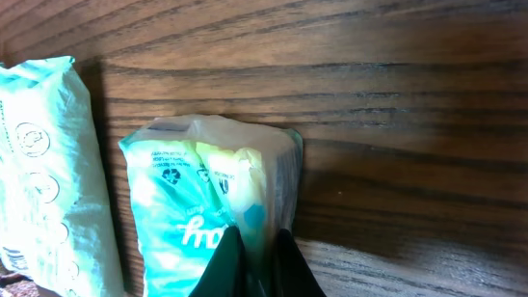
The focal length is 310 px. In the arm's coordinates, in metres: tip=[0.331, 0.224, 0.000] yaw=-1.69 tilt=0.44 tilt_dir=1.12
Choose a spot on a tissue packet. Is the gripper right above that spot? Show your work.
Tissue packet: pixel (215, 166)
Going straight down, the gripper lands at: (282, 226)
Gap right in the image ≈ -0.011 m
Gap up in the image ≈ 0.028 m
Image right, in the arm's axes = (cos(yaw), sin(yaw)) = (cos(-1.69), sin(-1.69)) = (-0.119, -0.993)
Image up, in the arm's axes = (-sin(yaw), cos(yaw)) = (0.993, -0.119)
Move = gap right · image right + gap up · image up = -0.011 · (-0.119, -0.993) + 0.028 · (0.993, -0.119) = (0.029, 0.008) m
Goal = tip + move = (0.331, 0.224) + (0.029, 0.008) = (0.360, 0.232) m
Length of the move = √(0.029² + 0.008²) = 0.030 m
Lined up (within 0.02 m)? 0.030 ≥ 0.02, so no
